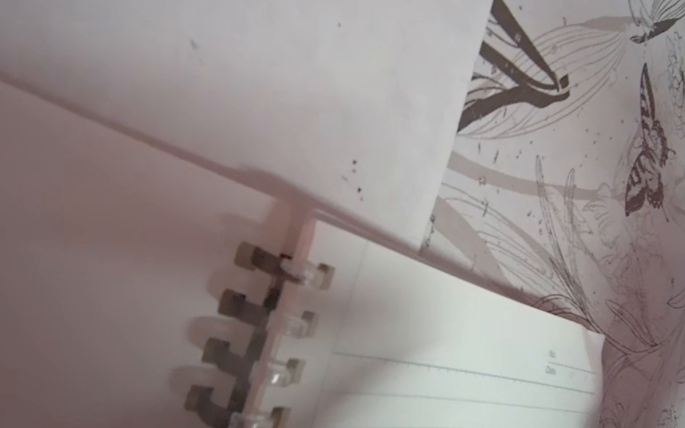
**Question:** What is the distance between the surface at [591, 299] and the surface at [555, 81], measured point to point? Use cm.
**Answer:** 9.5 cm

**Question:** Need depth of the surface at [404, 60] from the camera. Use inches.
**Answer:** 5.4 in

